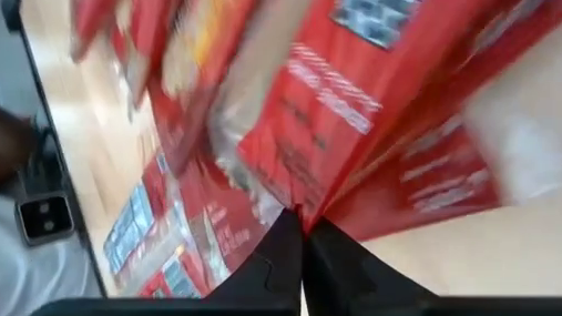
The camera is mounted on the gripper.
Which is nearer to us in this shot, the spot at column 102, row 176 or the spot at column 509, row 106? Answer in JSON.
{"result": "spot at column 509, row 106"}
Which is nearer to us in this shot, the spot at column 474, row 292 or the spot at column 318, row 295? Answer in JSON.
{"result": "spot at column 318, row 295"}
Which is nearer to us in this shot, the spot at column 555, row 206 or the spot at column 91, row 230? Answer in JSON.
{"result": "spot at column 555, row 206"}
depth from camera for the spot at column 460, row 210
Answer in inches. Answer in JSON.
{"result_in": 5.0}
